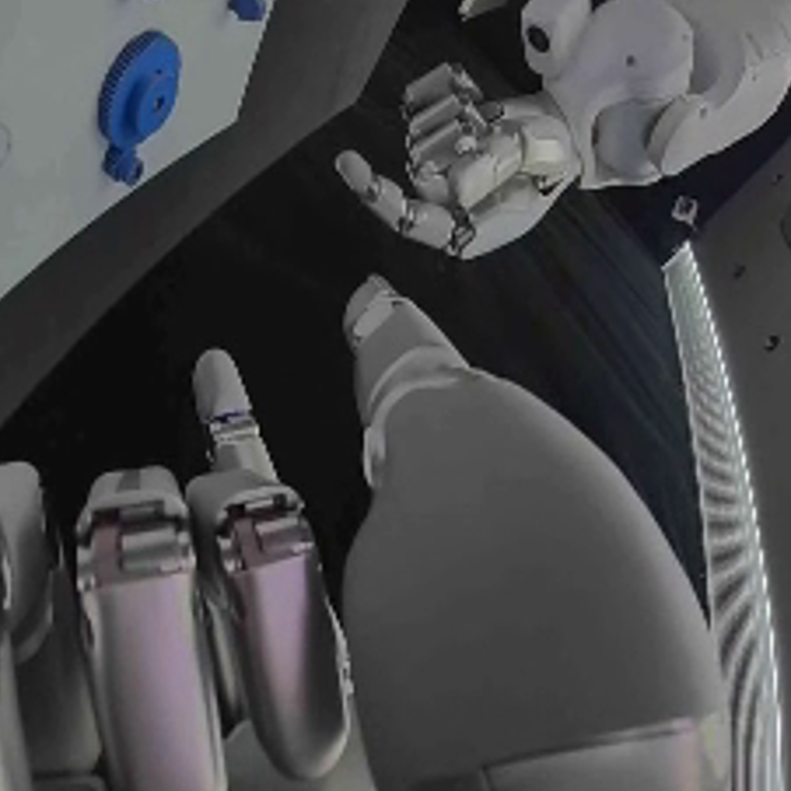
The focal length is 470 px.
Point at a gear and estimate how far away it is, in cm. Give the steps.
Position in the image: (138, 99)
Endpoints: (111, 177), (159, 34)
Size in the image = sqrt((159 - 111)**2 + (177 - 34)**2) = 151 px
Physical size ~ 7.6 cm
Distance from the camera = focal length * physical size / size in the image = 470 * 7.6 / 151 = 23.7 cm
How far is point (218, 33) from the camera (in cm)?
28.0
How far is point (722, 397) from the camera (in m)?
1.95
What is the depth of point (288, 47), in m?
0.40
